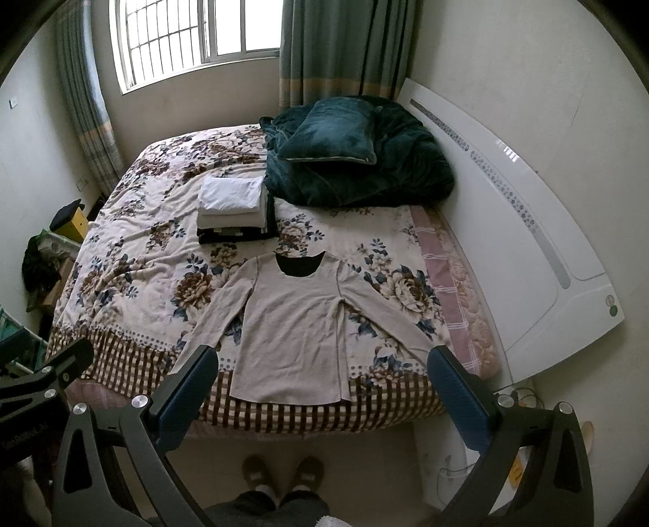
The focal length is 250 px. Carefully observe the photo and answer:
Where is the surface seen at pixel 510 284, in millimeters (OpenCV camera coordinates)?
(593, 39, 631)

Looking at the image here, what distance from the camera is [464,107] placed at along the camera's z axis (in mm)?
790

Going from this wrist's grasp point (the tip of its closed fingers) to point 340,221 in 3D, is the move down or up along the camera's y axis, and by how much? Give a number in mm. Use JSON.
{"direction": "up", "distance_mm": 212}

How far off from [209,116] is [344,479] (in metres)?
2.455

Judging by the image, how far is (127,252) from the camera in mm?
690

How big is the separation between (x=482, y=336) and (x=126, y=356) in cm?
100.5

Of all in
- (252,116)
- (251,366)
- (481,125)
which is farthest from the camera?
(252,116)

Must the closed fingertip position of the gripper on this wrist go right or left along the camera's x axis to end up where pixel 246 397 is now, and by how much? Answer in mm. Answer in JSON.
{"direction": "left", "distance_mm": 169}

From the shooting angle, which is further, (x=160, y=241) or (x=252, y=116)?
(x=252, y=116)

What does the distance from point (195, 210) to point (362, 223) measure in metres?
0.614

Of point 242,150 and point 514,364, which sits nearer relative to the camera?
point 514,364

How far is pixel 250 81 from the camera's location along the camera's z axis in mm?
1367

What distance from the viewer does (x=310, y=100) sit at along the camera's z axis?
142.2 centimetres

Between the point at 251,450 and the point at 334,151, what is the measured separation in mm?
1270

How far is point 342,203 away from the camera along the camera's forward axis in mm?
898

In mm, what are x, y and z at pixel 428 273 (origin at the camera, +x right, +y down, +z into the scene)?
(345, 3, 768)

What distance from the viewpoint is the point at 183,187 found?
90.3cm

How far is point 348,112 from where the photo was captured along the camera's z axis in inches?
36.51

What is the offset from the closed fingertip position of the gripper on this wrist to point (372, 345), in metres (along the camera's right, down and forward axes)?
(0.124, 0.143, 0.464)

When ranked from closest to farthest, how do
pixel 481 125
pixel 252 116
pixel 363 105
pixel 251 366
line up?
pixel 251 366 → pixel 481 125 → pixel 363 105 → pixel 252 116

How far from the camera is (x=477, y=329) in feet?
2.097

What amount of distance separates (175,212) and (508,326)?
48.04 inches

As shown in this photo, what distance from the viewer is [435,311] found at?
67.5cm

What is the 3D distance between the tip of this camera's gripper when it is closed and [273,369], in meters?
0.458

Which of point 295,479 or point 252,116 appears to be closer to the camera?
point 295,479

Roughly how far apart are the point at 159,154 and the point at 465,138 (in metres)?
1.610

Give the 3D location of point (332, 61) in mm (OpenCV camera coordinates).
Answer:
(64, -1342, 1185)
